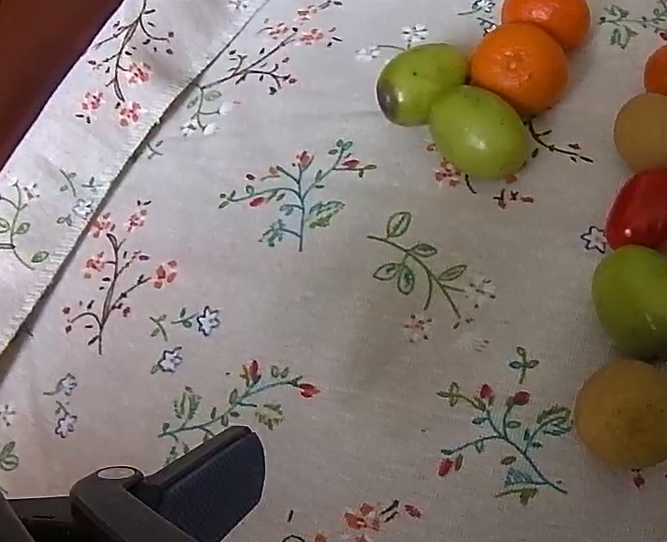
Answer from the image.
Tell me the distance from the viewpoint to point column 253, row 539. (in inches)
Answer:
7.4 in
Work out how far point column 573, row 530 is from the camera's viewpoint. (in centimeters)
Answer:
16.4 cm
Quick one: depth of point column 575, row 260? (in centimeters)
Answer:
20.2 cm
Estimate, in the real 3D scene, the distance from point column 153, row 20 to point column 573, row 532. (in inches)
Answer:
10.5 in
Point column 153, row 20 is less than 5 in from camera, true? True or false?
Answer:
false
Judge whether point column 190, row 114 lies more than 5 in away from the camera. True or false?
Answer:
true
